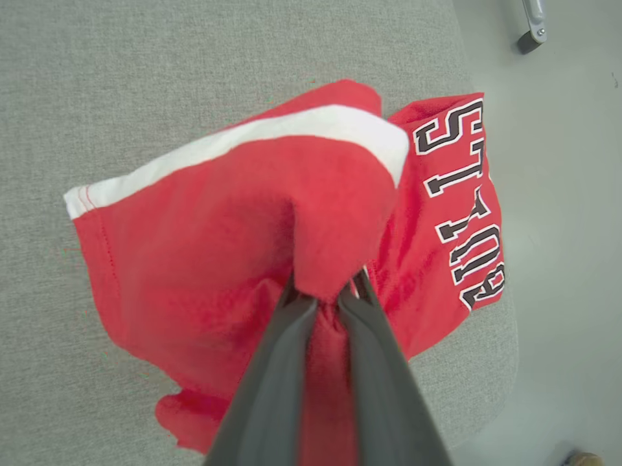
Tell me the distance between the camera and the spot at (x=140, y=69). Report lengths in centimetres.
20.3

What's the z-distance of the spot at (x=211, y=66) from the camera (centimetres)?
21.5

What's the distance between the spot at (x=80, y=149) and the spot at (x=211, y=66) (centimetres)?
9.9

Is it the case that the spot at (x=300, y=76) is closer to the camera than the spot at (x=148, y=428)? Return a boolean.
false

camera to the spot at (x=80, y=149) distance pls
Report lengths in centimetres.
18.9

Say how far the spot at (x=198, y=54) is from the spot at (x=19, y=81). Report lengths in centimetres.
10.8

How far away does the spot at (x=198, y=54) sit from the point where this was shot (centimetres)?
21.4

